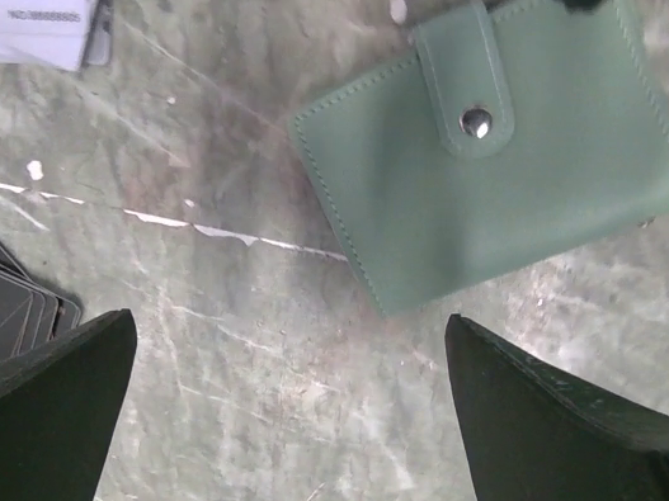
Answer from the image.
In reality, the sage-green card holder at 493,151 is 0.108 meters wide.
